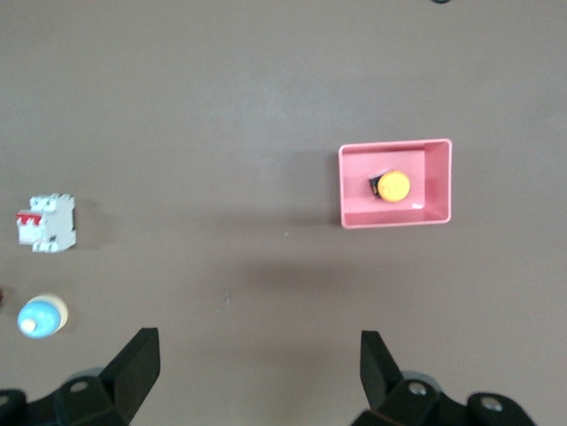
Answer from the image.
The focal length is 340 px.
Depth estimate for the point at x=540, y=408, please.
That's 22.3 inches.
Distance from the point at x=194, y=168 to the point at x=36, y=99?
About 9.9 inches.
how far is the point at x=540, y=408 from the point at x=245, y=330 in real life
roughly 20.0 inches
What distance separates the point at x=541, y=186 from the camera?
It's about 20.1 inches away.
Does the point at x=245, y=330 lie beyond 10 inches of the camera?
Yes
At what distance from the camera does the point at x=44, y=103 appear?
I'd estimate 19.7 inches.
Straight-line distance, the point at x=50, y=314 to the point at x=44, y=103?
Straight line: 12.5 inches.
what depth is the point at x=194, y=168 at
Looks like 20.2 inches.
